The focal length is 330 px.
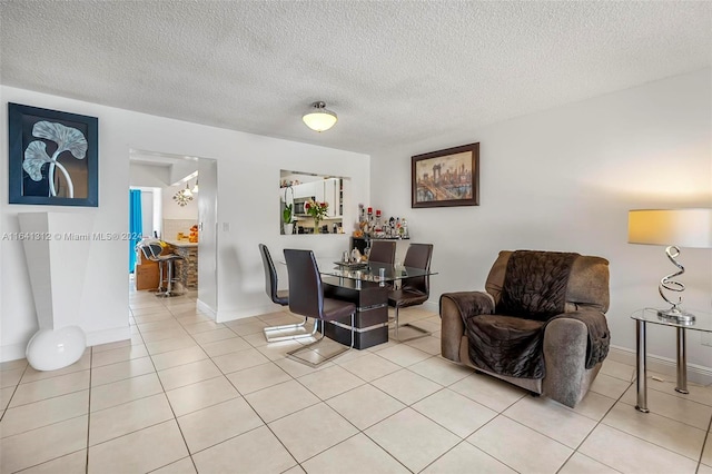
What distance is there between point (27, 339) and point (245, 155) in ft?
9.15

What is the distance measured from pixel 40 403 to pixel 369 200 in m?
4.42

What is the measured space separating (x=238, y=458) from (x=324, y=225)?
4242 millimetres

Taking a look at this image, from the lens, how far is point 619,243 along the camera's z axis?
116 inches

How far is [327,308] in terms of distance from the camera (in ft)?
9.54

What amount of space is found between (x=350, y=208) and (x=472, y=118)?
7.73 ft

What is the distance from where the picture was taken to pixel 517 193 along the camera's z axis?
3.65 m

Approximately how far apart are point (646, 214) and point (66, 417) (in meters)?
3.93

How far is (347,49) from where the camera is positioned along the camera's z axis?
2.25 metres

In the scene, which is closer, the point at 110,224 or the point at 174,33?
the point at 174,33

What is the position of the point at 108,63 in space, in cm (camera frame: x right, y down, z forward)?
(-182, -127, 243)

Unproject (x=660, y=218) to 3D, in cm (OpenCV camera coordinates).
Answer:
(196, -12, 213)

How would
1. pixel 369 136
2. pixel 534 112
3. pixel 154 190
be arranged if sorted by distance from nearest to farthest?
pixel 534 112 → pixel 369 136 → pixel 154 190

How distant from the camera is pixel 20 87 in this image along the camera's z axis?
9.30 feet

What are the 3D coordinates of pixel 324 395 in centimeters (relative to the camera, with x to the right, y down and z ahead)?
(-22, 110, 231)

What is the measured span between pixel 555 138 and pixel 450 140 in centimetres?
127

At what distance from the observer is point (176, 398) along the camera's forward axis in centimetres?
225

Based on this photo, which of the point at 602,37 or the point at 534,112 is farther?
the point at 534,112

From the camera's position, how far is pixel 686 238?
203cm

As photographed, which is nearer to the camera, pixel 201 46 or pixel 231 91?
pixel 201 46

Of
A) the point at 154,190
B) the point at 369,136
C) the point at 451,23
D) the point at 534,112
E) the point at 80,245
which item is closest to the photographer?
the point at 451,23

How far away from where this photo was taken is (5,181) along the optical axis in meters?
2.83

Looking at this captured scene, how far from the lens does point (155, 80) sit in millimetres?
2707
